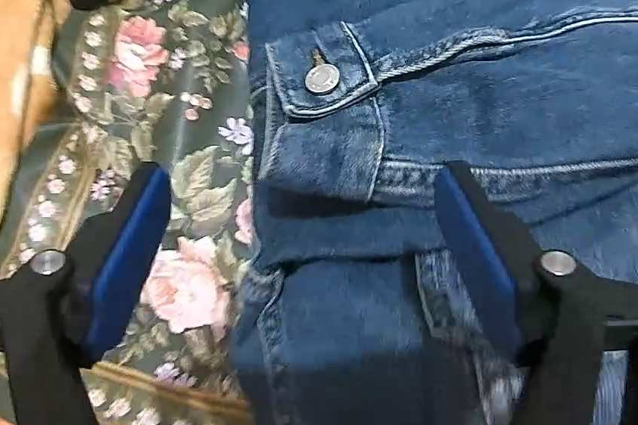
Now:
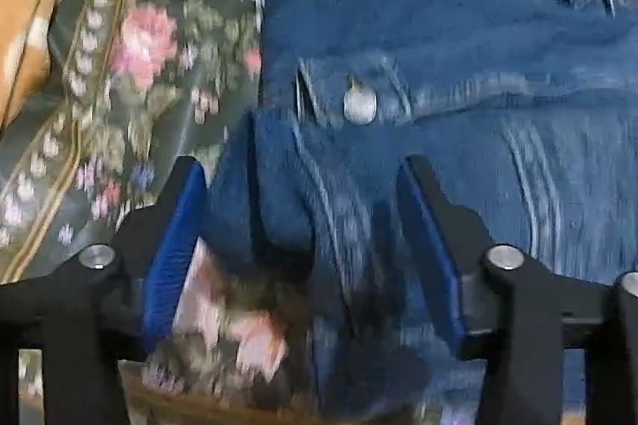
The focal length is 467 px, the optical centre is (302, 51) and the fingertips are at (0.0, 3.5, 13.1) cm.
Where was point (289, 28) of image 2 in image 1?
[269, 13]
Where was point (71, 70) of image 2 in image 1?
[76, 91]
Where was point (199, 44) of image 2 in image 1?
[185, 44]
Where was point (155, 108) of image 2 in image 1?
[153, 113]
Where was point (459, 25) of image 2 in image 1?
out of view
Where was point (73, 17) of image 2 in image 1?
[73, 40]
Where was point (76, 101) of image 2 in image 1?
[85, 119]
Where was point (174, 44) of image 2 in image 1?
[164, 49]
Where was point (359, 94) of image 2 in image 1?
[322, 66]
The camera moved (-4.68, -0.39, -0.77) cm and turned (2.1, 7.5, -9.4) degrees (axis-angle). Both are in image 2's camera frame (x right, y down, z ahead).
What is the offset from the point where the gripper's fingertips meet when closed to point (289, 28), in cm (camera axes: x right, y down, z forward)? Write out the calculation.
Same point in image 1: (269, 13)
Lens distortion: small
Corrected for the turn = (269, 13) rotated by (-2.1, -7.5, 9.4) degrees = (212, 20)
Shift in x = 212 − 289 = -77 px
Pixels from centre = 212 − 302 = -90 px
Depth = (focal length × move right − pixels from centre × move ahead) ÷ shift = (467 × (-4.68) − (-90) × (-0.77)) ÷ (-77) = (-2185.56 − 69.3) ÷ (-77) = -2254.86 ÷ (-77) = 29.3 cm
Right of the camera = (x − centre x) × depth ÷ focal length = (289 − 302) × 29.3 ÷ 467 = -0.8 cm
Down from the camera = (y − centre y) × depth ÷ focal length = (28 − 51) × 29.3 ÷ 467 = -1.4 cm
From the fingertips = (right, down, depth) − fingertips = (-0.8, -1.4, 29.3) − (0.0, 3.5, 13.1) = (-0.8, -4.9, 16.2) cm
Between the fingers? no
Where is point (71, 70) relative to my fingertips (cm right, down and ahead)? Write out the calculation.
Same point in image 1: (76, 91)
Lens distortion: large, but it has little effect on this depth
Corrected for the turn = (76, 91) rotated by (-2.1, -7.5, 9.4) degrees = (-11, 66)
Shift in x = -11 − 71 = -82 px
Pixels from centre = -11 − 302 = -313 px
Depth = (focal length × move right − pixels from centre × move ahead) ÷ shift = (467 × (-4.68) − (-313) × (-0.77)) ÷ (-82) = (-2185.56 − 241.01) ÷ (-82) = -2426.57 ÷ (-82) = 29.6 cm
Right of the camera ≈ -16.0 cm
Down from the camera ≈ 1.3 cm
From the fingertips = (right, down, depth) − fingertips = (-16.0, 1.3, 29.6) − (0.0, 3.5, 13.1) = (-16.0, -2.2, 16.5) cm
Between the fingers? no
